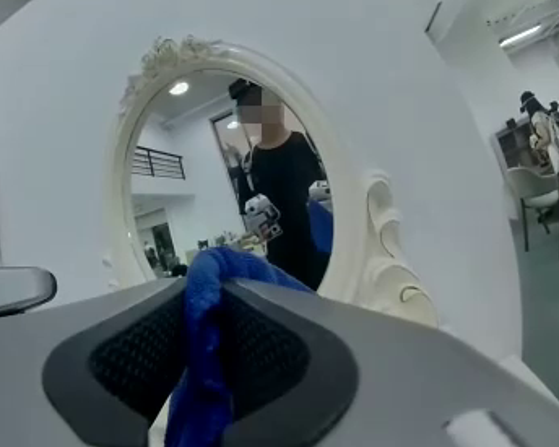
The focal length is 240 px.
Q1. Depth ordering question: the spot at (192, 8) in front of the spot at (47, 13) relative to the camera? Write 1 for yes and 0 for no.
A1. 1

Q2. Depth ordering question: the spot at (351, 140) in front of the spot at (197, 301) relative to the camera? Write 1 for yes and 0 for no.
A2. 0

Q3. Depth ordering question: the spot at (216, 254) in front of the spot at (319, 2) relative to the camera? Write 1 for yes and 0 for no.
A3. 1

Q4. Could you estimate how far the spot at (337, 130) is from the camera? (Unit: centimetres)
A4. 39.9 cm from the camera.

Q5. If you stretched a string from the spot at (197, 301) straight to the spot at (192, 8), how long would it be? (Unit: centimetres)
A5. Roughly 66.4 cm in a straight line.

